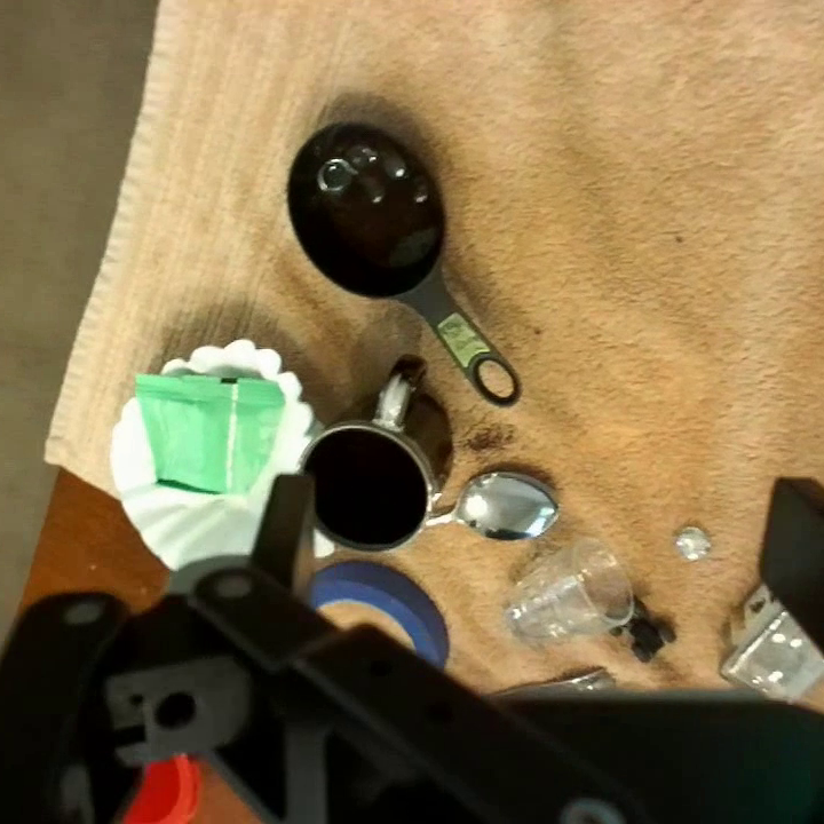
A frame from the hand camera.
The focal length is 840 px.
Width-wise, the green packet comes in at 3.1 in.
Relative to the camera, the tan towel sits at a depth of 16.0 in.
In camera coordinates, the mug has a depth of 18.6 in.
